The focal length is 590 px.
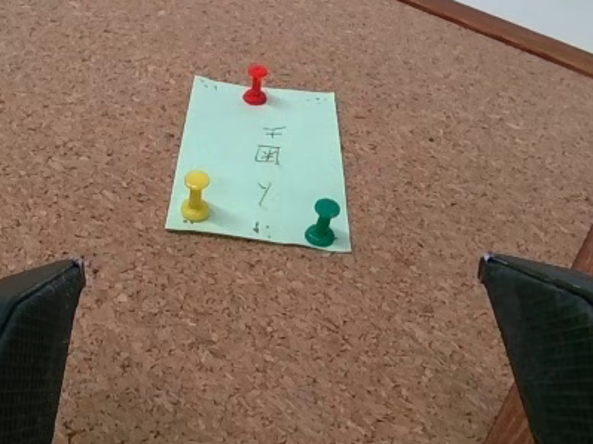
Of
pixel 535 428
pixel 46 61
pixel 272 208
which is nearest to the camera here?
pixel 535 428

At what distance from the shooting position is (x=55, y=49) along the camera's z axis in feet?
0.67

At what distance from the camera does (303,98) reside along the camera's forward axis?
207mm

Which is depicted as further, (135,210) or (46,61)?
(46,61)

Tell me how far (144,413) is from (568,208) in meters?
0.14

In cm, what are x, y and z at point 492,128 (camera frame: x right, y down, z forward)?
(6.9, -3.3, 21.7)

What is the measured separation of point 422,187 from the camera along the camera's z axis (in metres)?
0.18

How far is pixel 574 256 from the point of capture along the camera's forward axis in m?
0.18

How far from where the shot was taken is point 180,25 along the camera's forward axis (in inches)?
9.08

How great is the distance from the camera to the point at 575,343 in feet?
0.27

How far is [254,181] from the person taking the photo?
0.562 feet

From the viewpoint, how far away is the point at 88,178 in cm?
16.0

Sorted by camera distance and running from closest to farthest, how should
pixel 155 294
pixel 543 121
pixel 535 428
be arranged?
pixel 535 428, pixel 155 294, pixel 543 121

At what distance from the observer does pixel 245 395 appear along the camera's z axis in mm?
123

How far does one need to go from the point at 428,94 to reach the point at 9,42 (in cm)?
15.7

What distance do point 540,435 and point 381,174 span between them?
10.7 cm

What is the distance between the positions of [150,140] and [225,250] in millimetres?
49

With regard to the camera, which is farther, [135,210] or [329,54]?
[329,54]

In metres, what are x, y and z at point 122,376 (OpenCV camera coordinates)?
(-0.037, 0.033, 0.120)

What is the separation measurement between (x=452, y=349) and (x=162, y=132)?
105 mm

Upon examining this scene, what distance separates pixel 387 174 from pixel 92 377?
0.358ft

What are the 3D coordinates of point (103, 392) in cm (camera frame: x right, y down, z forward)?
(-4.0, 3.6, 11.6)
